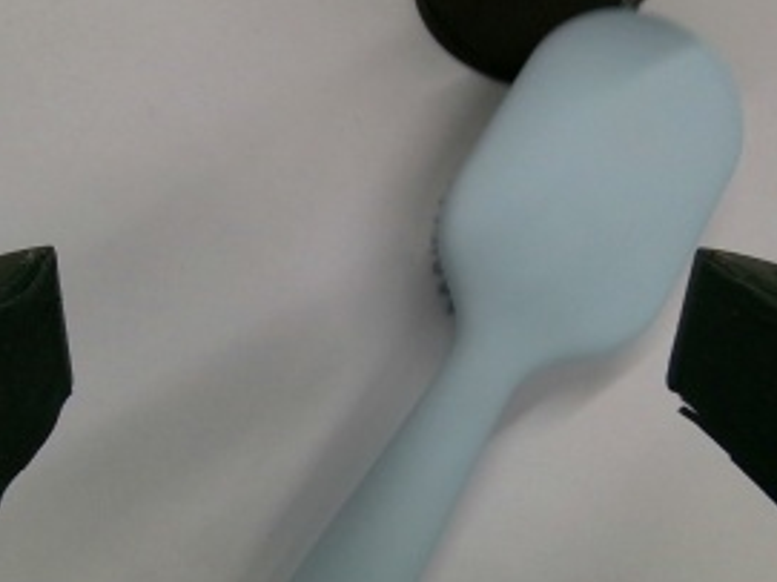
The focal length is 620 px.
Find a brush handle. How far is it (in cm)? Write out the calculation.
Location: (362, 569)
Opposite edges: (374, 466), (449, 514)
Apparent span = sqrt((449 - 374)^2 + (514 - 466)^2) = 89 px
Real span: about 2.3 cm
Distance = focal length * real span / apparent span = 620 * 2.3 / 89 = 16.0 cm
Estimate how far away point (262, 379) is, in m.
0.195
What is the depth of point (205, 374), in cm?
19.4
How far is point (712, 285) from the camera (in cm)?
8.2
